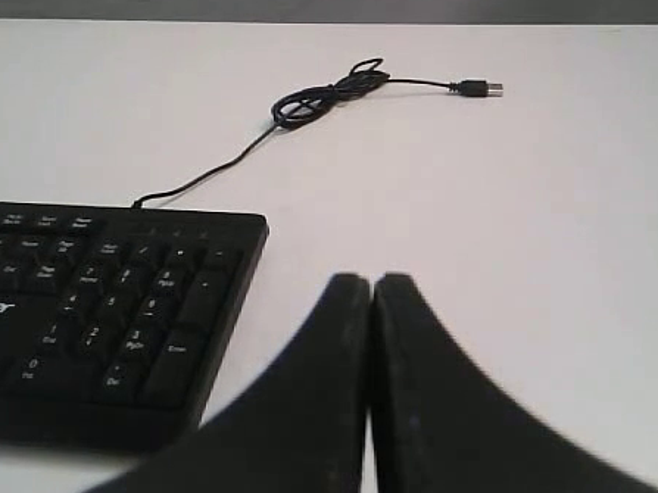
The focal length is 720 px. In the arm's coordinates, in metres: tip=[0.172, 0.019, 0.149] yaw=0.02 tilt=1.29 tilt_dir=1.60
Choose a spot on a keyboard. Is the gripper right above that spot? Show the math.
Keyboard: pixel (56, 325)
Going straight down, the gripper lands: below the picture
Error right in the picture ≈ -0.140 m
Error up in the picture ≈ 0.142 m
Picture right, in the arm's axes = (cos(yaw), sin(yaw)) = (cos(0.02), sin(0.02)) = (1.000, 0.020)
Picture up, in the arm's axes = (-sin(yaw), cos(yaw)) = (-0.020, 1.000)
Move = error right · picture right + error up · picture up = -0.140 · (1.000, 0.020) + 0.142 · (-0.020, 1.000) = (-0.143, 0.139) m
New position = tip + move = (0.172, 0.019) + (-0.143, 0.139) = (0.029, 0.158) m
Length of the move = √((-0.143)² + 0.139²) = 0.199 m
Lined up (within 0.02 m)? 0.199 ≥ 0.02, so no
